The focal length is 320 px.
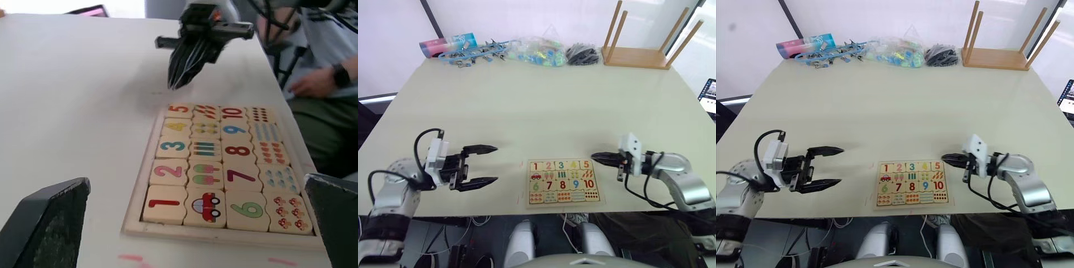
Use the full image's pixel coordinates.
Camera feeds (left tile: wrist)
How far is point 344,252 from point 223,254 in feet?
0.39

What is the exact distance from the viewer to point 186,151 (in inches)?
11.04

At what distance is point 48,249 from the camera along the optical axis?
66 millimetres

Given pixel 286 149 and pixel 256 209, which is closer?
pixel 256 209

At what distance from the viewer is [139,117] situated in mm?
339

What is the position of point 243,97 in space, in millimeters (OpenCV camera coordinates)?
(77, -44, 396)

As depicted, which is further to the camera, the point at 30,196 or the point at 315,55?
the point at 315,55

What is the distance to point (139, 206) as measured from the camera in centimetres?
22.1

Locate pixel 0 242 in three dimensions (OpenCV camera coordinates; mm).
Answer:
(-35, 21, 59)

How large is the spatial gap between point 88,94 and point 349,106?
79.3 centimetres

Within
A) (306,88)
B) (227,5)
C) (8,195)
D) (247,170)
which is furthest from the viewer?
(306,88)

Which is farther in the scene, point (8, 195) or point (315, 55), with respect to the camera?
point (315, 55)

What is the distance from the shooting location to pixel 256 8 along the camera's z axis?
38.6 cm

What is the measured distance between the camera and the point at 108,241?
194 millimetres

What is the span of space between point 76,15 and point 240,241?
0.75 metres

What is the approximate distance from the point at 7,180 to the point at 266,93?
1.013 feet

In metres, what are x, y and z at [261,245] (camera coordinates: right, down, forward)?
(0.051, 0.070, 0.197)

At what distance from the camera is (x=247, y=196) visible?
231mm

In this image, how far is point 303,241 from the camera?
20.1cm

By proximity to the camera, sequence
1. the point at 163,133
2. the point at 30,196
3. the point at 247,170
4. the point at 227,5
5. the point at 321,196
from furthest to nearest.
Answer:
the point at 227,5 → the point at 163,133 → the point at 247,170 → the point at 321,196 → the point at 30,196

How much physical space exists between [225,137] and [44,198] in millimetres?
241

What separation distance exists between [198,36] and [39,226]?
33.9 centimetres

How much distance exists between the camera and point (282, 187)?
0.24 metres
